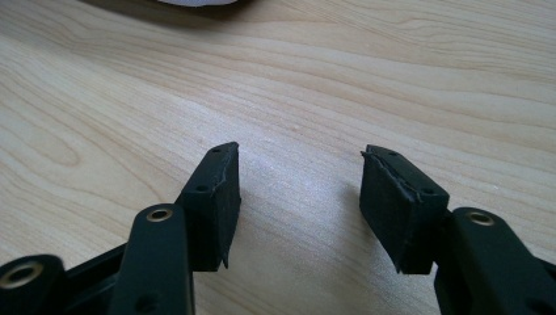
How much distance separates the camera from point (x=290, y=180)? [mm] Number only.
112

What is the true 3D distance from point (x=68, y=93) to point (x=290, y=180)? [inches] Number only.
4.4

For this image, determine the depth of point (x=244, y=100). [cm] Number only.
13.2

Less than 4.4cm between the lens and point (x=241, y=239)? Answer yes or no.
no

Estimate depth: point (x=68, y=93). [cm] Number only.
13.3

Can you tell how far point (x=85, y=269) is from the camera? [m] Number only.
0.061

